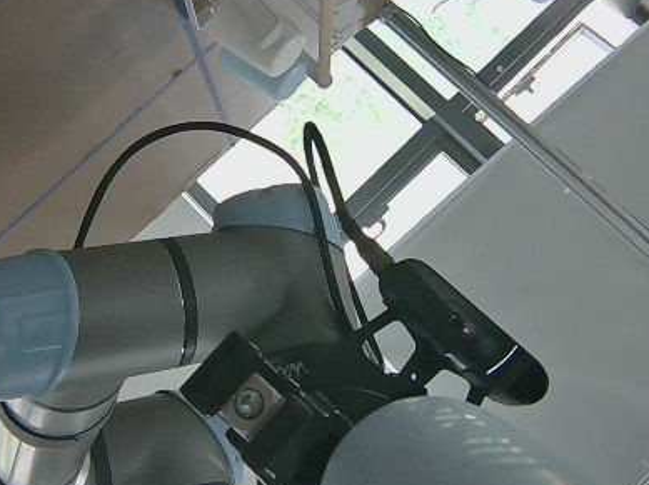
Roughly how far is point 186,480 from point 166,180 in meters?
0.723

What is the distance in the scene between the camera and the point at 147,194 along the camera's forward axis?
4.145 feet

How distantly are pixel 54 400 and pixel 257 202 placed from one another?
16.9 cm

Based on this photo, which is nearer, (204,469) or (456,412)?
(456,412)

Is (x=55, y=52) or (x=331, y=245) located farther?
(x=55, y=52)

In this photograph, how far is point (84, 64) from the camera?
0.820 m

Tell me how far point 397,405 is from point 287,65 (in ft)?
2.171

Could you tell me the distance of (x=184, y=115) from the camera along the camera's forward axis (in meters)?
1.132

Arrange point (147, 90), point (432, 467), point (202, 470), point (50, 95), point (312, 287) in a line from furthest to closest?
point (147, 90), point (50, 95), point (202, 470), point (312, 287), point (432, 467)

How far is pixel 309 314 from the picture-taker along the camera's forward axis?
17.91 inches

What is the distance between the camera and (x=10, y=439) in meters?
0.488

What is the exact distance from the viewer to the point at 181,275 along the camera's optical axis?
436 millimetres

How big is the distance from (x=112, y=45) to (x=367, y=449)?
2.458ft

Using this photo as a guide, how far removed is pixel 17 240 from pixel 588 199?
94.9 centimetres

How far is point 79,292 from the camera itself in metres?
0.404

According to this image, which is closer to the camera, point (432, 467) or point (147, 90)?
point (432, 467)

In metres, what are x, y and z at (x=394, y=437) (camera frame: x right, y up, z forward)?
(0.015, -0.043, 0.175)

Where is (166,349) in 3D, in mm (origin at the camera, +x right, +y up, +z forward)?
(-89, -60, 434)

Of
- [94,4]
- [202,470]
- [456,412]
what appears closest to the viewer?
[456,412]

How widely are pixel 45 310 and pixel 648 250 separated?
3.938 feet

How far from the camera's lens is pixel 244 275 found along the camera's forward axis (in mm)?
452

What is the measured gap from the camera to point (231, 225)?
48.1 cm

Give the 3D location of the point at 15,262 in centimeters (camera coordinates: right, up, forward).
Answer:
(-16.2, -1.1, 40.0)
